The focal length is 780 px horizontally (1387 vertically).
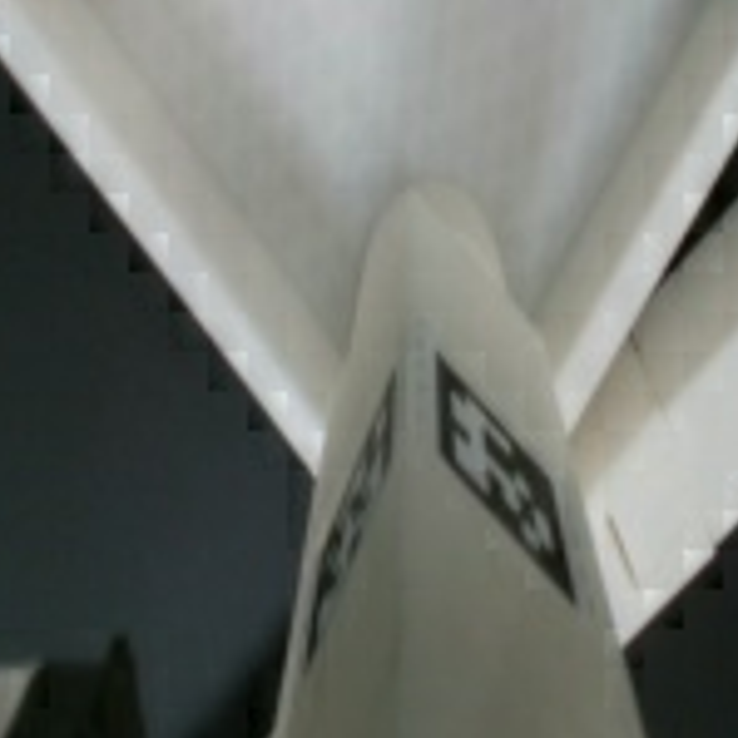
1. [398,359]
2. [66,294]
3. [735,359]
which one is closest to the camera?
[398,359]

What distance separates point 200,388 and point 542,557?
0.112m

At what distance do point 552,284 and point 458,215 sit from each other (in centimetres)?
2.6

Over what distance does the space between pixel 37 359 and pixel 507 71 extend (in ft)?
0.377

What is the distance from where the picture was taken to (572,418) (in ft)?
0.502

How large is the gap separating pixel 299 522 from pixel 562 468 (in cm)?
9.0

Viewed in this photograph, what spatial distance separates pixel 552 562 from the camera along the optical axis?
0.095 metres

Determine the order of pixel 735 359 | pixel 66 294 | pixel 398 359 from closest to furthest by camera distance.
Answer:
pixel 398 359, pixel 735 359, pixel 66 294

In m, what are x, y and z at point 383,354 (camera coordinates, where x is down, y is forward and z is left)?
(-0.001, 0.120, -0.002)

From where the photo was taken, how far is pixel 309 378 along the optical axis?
0.163 m

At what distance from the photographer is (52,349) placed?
18.8 cm

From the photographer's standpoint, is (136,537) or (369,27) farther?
(136,537)

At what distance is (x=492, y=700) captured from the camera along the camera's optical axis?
7.0 centimetres

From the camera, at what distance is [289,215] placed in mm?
176

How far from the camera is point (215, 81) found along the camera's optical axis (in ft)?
0.562

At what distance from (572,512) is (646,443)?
0.171 ft

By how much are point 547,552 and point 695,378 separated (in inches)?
2.75

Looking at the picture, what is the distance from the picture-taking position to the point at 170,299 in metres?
0.183

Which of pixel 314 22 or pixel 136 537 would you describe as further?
pixel 136 537

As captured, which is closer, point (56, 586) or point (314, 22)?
point (314, 22)

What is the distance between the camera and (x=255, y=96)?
17.1cm

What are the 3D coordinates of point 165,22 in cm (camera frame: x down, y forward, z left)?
(-4.2, 17.0, 4.4)

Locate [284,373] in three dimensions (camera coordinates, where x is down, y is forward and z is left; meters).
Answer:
(0.001, 0.158, 0.017)
